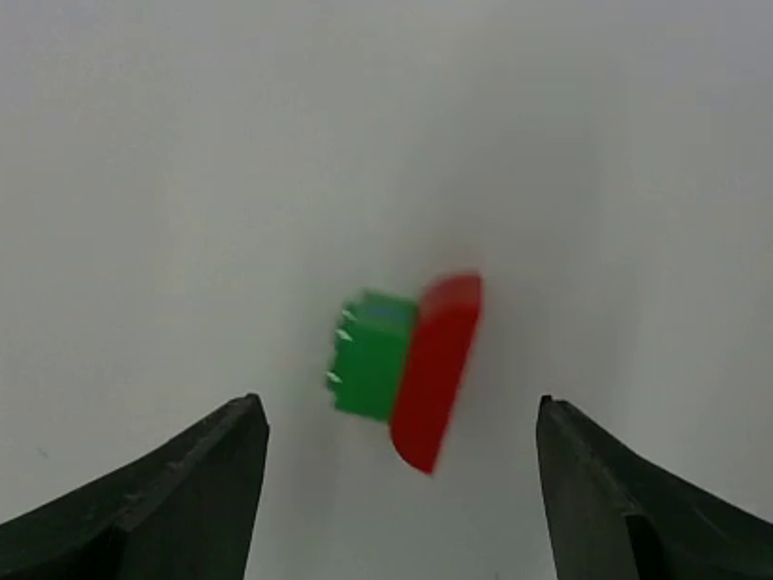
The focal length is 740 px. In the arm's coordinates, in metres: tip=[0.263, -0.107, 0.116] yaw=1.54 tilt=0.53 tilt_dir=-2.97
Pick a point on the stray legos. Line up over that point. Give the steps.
Stray legos: at (407, 364)
Spot straight below the gripper: (449, 264)
Error right in the image ≈ -0.011 m
Error up in the image ≈ -0.026 m
Image right, in the arm's axes = (cos(yaw), sin(yaw)) = (cos(1.54), sin(1.54)) = (0.031, 1.000)
Image up, in the arm's axes = (-sin(yaw), cos(yaw)) = (-1.000, 0.031)
Move = error right × image right + error up × image up = -0.011 × (0.031, 1.000) + (-0.026) × (-1.000, 0.031) = (0.026, -0.012) m
Goal = tip + move = (0.263, -0.107) + (0.026, -0.012) = (0.289, -0.119) m
Length of the move = √(0.026² + (-0.012)²) = 0.029 m
Already lined up (within 0.02 m)? 0.029 ≥ 0.02, so no
